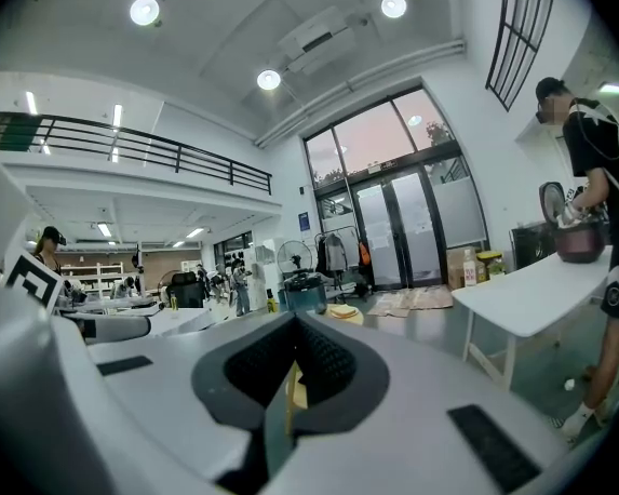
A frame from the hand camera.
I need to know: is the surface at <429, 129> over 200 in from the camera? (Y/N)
N.
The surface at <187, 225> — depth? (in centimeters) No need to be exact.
392
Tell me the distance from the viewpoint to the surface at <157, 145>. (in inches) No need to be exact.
80
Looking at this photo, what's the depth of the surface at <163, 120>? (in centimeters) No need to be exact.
210
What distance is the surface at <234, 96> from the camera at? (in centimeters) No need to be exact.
320
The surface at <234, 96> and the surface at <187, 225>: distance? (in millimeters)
3954
